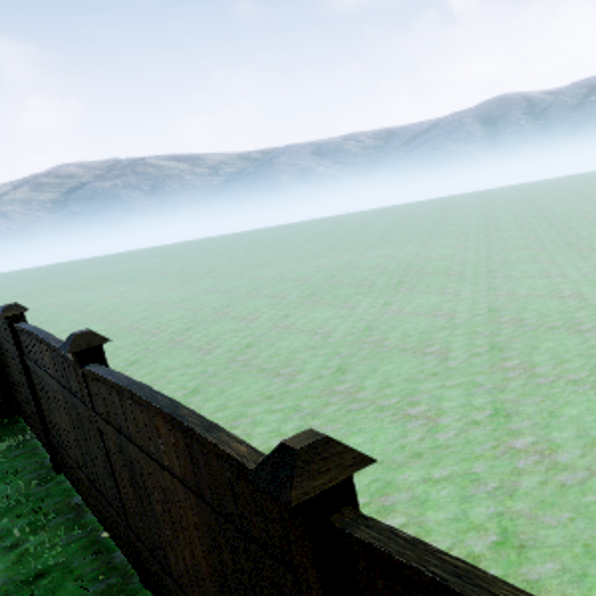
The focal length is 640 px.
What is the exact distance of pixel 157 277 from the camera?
1290 inches

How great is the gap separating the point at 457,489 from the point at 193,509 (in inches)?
125

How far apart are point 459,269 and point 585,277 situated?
502cm

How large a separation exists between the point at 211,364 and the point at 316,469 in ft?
35.7

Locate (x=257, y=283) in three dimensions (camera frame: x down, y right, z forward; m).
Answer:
(-0.53, -1.26, 22.90)

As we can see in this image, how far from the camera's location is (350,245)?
30.2 meters

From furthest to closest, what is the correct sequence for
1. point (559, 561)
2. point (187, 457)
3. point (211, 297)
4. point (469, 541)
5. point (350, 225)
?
1. point (350, 225)
2. point (211, 297)
3. point (469, 541)
4. point (559, 561)
5. point (187, 457)

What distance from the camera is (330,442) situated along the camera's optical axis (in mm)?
2184

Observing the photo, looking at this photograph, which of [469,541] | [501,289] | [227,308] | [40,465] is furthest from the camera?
[227,308]

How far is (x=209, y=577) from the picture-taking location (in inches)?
150

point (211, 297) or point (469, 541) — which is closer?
point (469, 541)

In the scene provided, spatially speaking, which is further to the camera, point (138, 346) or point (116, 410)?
point (138, 346)

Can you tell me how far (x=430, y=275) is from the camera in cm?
1795

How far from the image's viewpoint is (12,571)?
6.79m

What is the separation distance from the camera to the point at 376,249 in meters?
26.4

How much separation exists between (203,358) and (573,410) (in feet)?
27.0

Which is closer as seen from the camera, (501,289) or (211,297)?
(501,289)

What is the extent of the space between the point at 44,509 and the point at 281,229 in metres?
42.7

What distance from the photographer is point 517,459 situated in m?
6.14

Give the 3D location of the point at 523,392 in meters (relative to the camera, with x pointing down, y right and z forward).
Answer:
(1.21, 2.87, 7.73)

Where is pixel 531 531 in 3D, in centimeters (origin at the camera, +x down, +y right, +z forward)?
(192, 191, 497)

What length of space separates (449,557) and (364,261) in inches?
843

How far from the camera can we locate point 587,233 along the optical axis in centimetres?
1979
